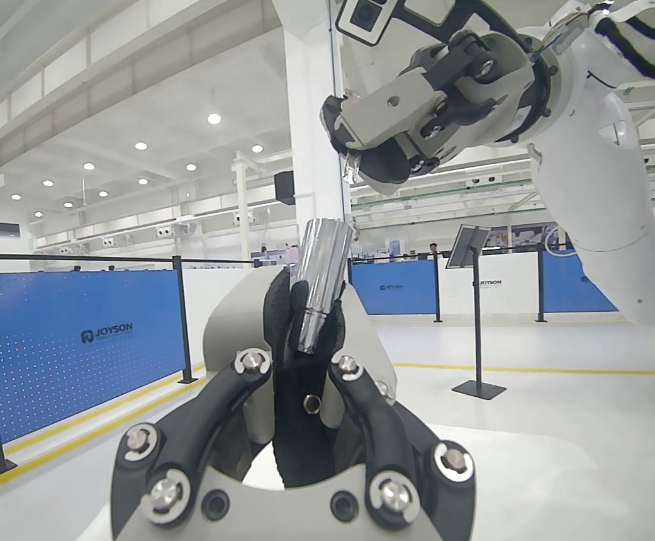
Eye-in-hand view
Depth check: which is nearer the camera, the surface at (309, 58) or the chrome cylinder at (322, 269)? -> The chrome cylinder at (322, 269).
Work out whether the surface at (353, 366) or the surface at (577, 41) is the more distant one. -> Looks like the surface at (577, 41).
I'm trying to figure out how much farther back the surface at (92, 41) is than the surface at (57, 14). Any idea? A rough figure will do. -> Estimated 0.5 meters.
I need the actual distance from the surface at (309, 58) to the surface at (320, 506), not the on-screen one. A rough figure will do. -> roughly 5.0 meters
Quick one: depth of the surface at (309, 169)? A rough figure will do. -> 5.0 meters.
